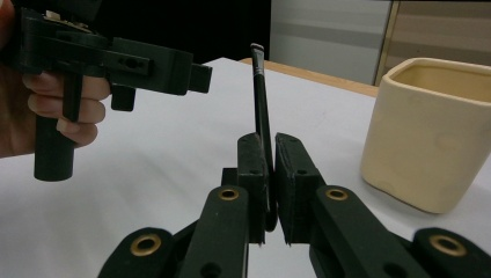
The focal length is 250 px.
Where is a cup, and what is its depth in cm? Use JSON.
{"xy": [427, 139], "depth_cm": 18.5}
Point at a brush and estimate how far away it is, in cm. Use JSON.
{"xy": [263, 109], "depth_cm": 11.4}
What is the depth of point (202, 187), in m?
0.266
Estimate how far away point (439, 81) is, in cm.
22.7
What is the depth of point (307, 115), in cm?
37.7
